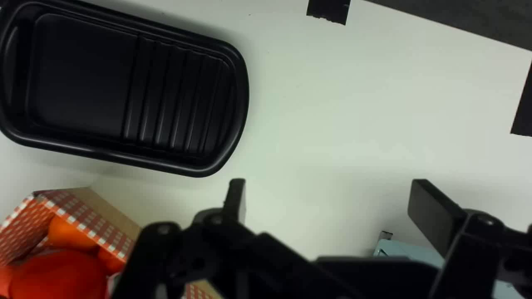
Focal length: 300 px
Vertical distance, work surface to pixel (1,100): 22 mm
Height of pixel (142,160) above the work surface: 25 mm
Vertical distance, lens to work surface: 369 mm
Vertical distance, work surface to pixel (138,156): 24 mm
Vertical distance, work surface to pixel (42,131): 15 mm
